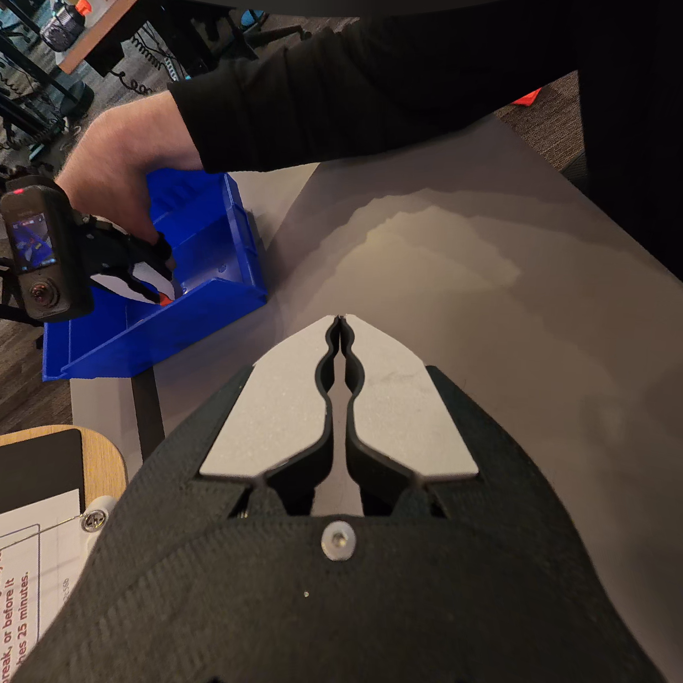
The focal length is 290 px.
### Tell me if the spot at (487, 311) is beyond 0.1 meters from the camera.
Yep.

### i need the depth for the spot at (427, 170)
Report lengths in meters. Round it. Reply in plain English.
The distance between the lens and the spot at (427, 170) is 0.34 meters.

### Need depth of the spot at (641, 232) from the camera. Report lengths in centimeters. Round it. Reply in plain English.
Along the camera's viewing axis, the spot at (641, 232) is 25 centimeters out.

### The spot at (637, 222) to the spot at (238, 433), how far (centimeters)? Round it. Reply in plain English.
The spot at (238, 433) lies at a distance from the spot at (637, 222) of about 36 centimeters.

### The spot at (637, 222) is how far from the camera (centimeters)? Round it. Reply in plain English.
The spot at (637, 222) is at a depth of 25 centimeters.

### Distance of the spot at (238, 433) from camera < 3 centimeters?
Nope.

